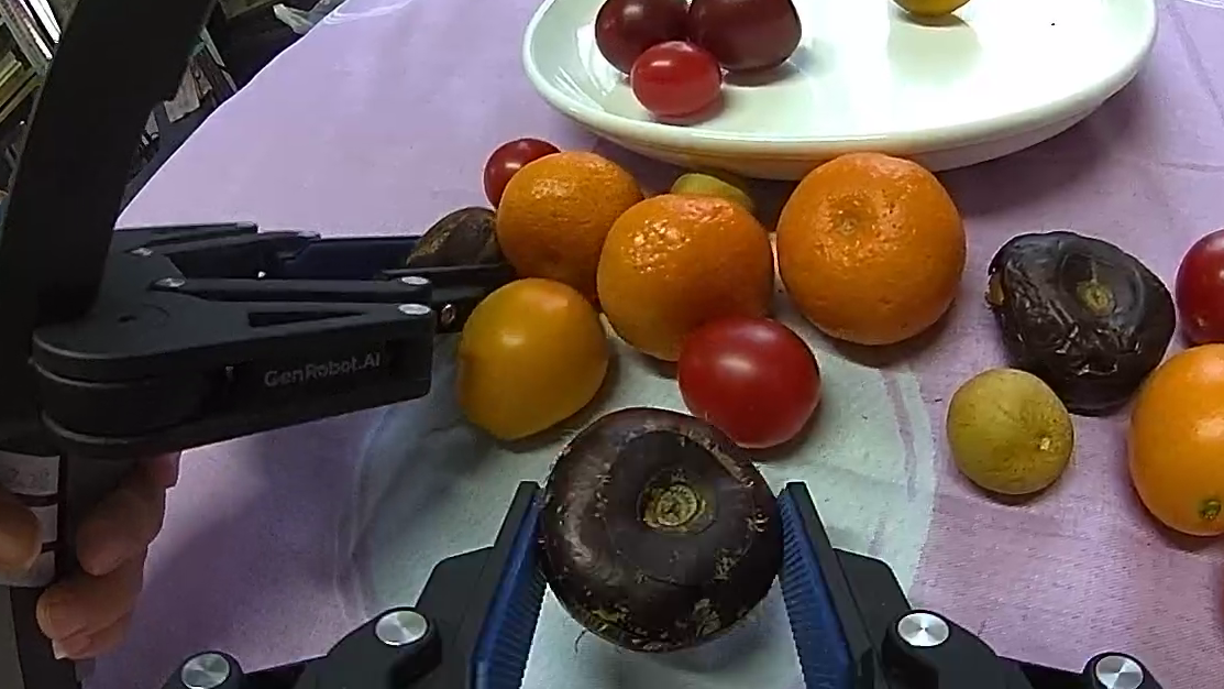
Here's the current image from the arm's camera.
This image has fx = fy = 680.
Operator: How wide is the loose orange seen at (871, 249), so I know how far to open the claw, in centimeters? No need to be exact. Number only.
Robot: 4
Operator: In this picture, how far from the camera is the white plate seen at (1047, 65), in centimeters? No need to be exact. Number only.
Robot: 21
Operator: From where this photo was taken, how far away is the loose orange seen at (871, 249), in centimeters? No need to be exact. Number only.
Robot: 14
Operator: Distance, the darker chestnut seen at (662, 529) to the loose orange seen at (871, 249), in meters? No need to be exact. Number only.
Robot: 0.08
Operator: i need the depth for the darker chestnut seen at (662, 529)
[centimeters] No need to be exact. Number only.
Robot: 11
